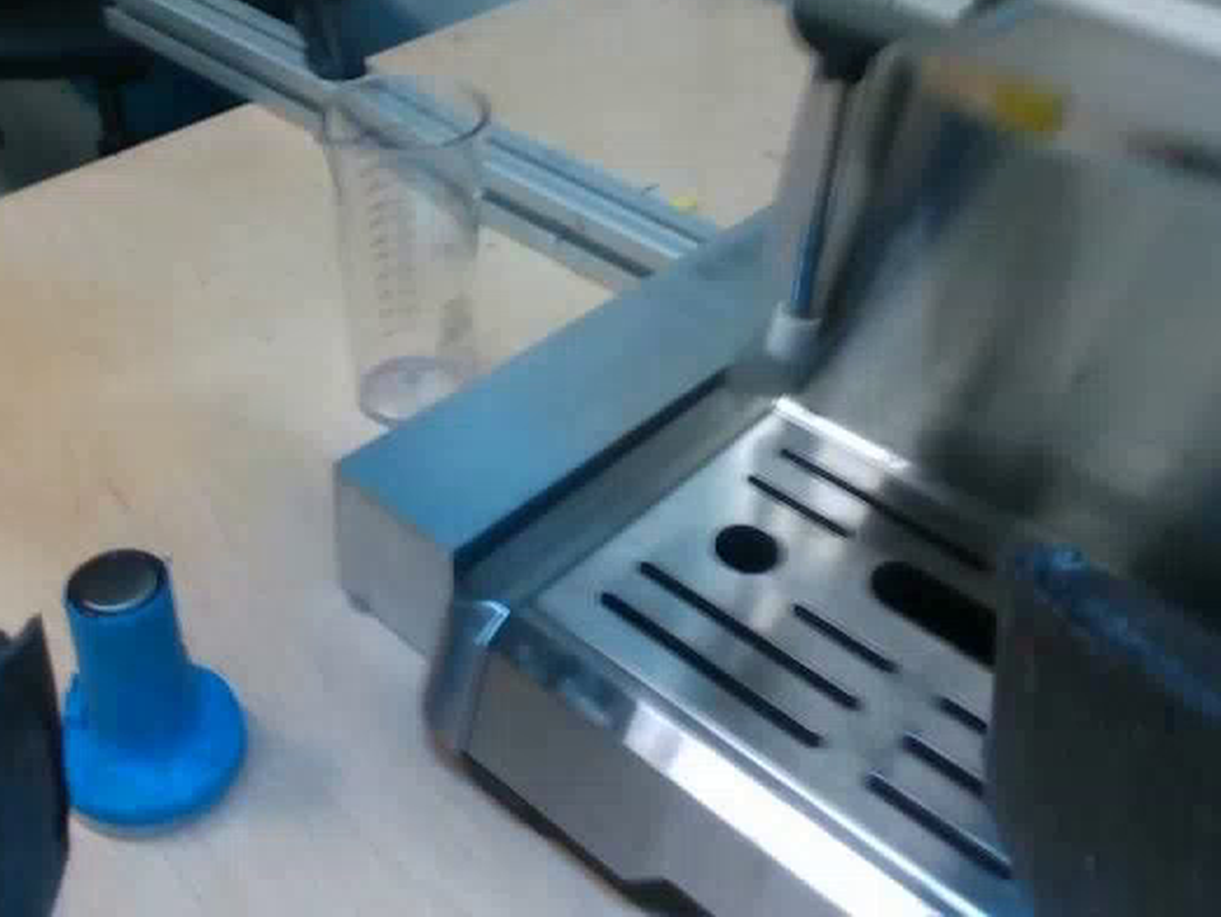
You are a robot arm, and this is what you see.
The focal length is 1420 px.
The blue tamper lands on which side, right or left, if the image is flipped top-to-bottom?
left
Splitting the photo down the middle, which half would be safe to throw away if the part of the drip tray at (796, 602) is needed, right or left?
left
